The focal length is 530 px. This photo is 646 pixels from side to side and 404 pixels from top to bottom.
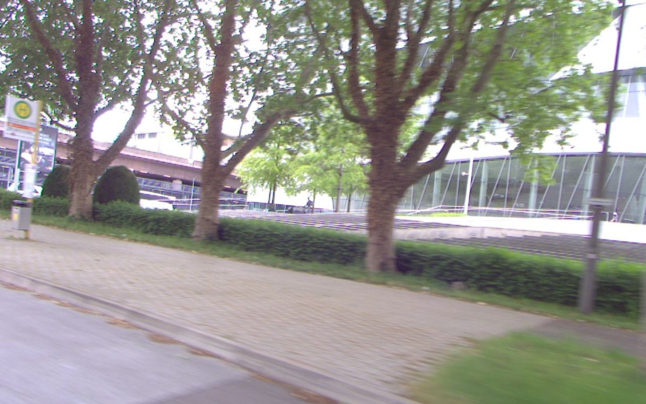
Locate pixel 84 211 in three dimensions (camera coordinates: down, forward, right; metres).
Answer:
(0.41, 22.41, -9.85)

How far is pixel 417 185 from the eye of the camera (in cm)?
1505

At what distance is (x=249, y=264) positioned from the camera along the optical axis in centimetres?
1537

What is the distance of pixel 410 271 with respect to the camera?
16.3 m

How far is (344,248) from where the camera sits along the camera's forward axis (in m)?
16.4

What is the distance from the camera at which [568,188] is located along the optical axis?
61225 millimetres

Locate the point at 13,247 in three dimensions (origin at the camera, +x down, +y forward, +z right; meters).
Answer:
(1.00, 12.15, -6.93)

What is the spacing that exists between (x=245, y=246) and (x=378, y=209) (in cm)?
573

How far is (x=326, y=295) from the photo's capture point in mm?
10030

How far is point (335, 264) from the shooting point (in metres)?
16.5

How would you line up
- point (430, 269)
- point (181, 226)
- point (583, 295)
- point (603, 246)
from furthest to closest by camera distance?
point (603, 246), point (181, 226), point (430, 269), point (583, 295)

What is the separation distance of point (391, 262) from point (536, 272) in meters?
3.85

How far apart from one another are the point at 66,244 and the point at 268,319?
963 cm

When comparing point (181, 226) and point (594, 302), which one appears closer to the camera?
point (594, 302)

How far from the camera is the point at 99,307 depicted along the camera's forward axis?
712cm

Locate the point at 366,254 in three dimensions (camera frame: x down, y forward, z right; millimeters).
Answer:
(1556, 16068, 1334)

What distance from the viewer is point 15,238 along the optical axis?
1401 cm

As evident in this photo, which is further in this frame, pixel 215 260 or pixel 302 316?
pixel 215 260

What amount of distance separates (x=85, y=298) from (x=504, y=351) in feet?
18.5

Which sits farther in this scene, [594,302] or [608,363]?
[594,302]

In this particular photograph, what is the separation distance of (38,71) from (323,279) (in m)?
21.9

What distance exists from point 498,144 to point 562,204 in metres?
50.8

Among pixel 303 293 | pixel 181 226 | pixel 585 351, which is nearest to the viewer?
pixel 585 351
